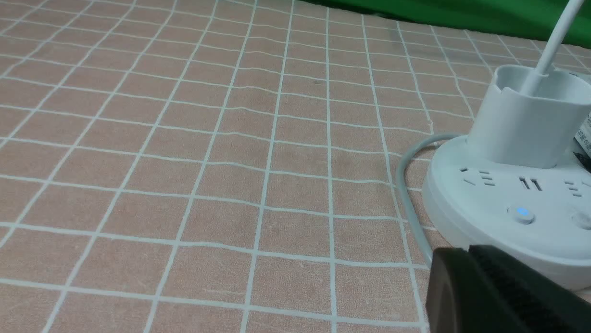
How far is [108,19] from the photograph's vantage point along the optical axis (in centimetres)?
52.0

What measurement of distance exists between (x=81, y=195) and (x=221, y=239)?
10.2cm

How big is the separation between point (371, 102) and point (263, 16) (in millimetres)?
232

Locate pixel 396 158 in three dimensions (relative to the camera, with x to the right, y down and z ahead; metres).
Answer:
(0.085, -0.006, 0.364)

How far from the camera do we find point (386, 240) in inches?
11.39

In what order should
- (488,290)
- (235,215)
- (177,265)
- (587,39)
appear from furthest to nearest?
(587,39)
(235,215)
(177,265)
(488,290)

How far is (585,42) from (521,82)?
403mm

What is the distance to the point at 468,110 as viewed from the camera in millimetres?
439

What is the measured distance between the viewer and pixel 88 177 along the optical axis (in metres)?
0.310

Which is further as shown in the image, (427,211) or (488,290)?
(427,211)

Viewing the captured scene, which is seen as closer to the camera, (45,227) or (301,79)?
(45,227)

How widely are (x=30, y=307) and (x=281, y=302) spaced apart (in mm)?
132

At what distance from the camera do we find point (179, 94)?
40.8 cm

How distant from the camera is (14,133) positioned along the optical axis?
0.341 metres

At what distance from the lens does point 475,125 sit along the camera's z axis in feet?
1.069

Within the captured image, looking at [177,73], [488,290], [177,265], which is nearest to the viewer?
[488,290]

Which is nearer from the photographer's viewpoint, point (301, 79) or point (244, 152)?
point (244, 152)

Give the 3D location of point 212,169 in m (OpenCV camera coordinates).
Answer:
(-0.063, 0.002, 0.330)

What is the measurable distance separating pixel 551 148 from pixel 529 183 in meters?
0.032

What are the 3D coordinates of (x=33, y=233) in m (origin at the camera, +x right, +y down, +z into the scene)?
(-0.160, 0.041, 0.268)

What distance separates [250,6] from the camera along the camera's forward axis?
603mm

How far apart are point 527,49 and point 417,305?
47.5 centimetres

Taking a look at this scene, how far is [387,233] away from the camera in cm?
29.4
